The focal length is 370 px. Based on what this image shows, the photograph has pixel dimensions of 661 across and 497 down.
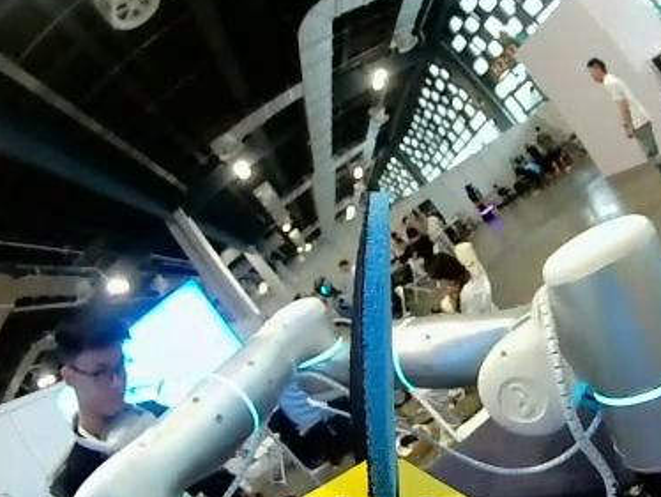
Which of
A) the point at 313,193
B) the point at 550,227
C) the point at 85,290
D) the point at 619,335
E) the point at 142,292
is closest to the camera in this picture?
the point at 619,335

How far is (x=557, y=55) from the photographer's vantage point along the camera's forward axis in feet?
14.69

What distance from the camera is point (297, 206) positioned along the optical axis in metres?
8.41

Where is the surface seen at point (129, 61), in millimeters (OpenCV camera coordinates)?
(-2785, -2682, 4104)

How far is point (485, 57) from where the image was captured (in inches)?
247.03

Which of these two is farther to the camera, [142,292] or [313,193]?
[313,193]

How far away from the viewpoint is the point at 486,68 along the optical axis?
639.7 cm

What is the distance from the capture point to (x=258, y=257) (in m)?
7.88

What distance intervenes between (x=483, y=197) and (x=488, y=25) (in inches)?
142.21

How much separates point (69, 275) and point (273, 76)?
496.9cm

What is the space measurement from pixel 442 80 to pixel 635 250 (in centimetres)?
820.9

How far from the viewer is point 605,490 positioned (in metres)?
0.38

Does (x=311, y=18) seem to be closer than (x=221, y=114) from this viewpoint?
Yes

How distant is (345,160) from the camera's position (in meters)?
8.23

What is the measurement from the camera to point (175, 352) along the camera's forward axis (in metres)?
1.73

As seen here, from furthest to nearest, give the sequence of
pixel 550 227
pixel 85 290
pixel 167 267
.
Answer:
pixel 167 267 > pixel 85 290 > pixel 550 227

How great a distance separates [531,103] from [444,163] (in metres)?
2.30

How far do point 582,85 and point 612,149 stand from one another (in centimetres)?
112.0

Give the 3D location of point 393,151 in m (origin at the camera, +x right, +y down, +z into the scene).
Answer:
(1.309, -2.175, 7.962)

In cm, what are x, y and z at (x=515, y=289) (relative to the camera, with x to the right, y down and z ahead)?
(202.9, 39.5, 373.8)

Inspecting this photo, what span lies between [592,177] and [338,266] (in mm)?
5092

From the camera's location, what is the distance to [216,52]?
498.5cm
